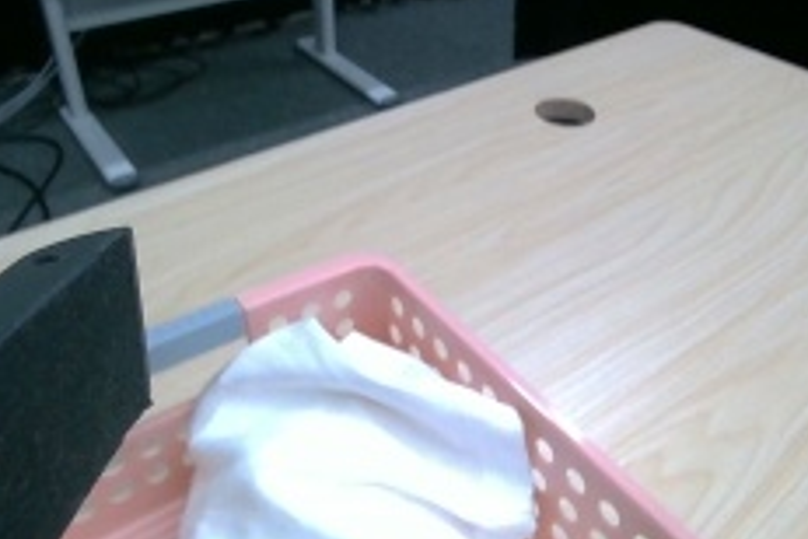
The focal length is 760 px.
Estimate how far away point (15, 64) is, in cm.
220.9
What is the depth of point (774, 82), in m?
0.686
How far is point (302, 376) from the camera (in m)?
0.285
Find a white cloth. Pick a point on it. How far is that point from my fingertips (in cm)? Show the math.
Where the fingertips would meet: pixel (495, 257), depth ≈ 11.4 cm
White cloth: pixel (362, 495), depth ≈ 25.5 cm
Ahead = object depth - fingertip depth = 25.5 - 11.4 = 14.1 cm
Right of the fingertips ≈ -3.3 cm
Down from the fingertips ≈ 8.9 cm
Total distance = √(ahead² + right² + down²) = √(14.1² + (-3.3)² + 8.9²) = 17.0 cm
